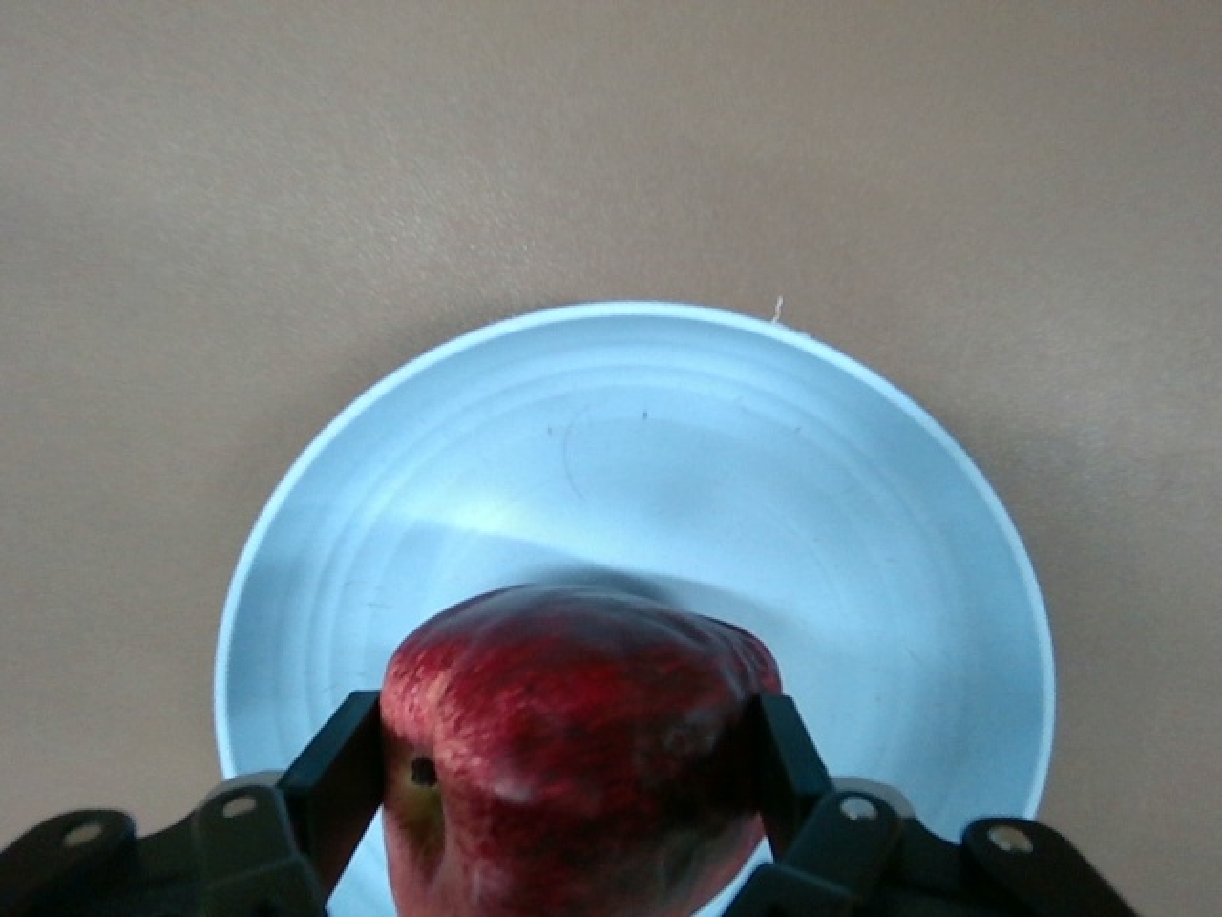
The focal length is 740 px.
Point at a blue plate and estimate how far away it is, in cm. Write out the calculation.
Position in the image: (764, 480)
Edges: (256, 523), (1039, 590)
Apparent span = √((1039 - 256)² + (590 - 523)²) = 786 px
Physical span ≈ 17.9 cm
Distance from the camera = focal length · physical span / apparent span = 740 · 17.9 / 786 = 16.9 cm
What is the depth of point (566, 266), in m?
0.18
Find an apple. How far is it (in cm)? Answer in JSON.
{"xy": [573, 738], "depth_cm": 11.5}
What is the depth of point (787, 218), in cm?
18.2
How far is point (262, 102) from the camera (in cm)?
17.9
